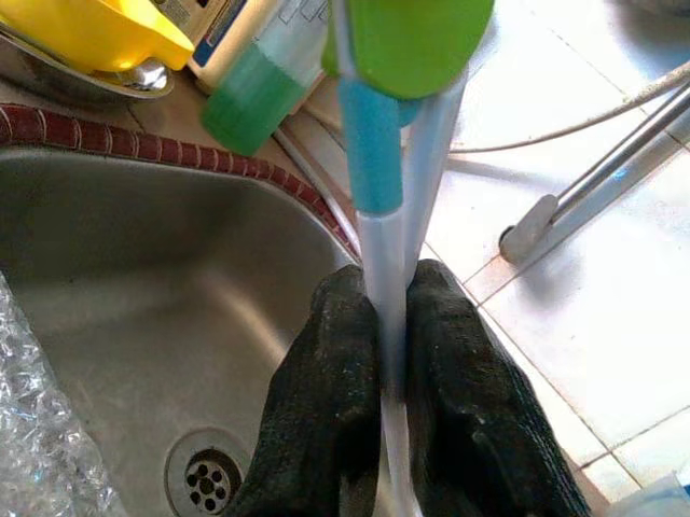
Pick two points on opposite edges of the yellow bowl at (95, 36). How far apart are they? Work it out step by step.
Actual size ≈ 9.9 cm
Endpoints: (27, 36), (184, 36)
Size in pixels = 184 - 27 = 157 px
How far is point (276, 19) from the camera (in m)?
0.339
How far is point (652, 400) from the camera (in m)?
0.415
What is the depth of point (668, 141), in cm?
39.5
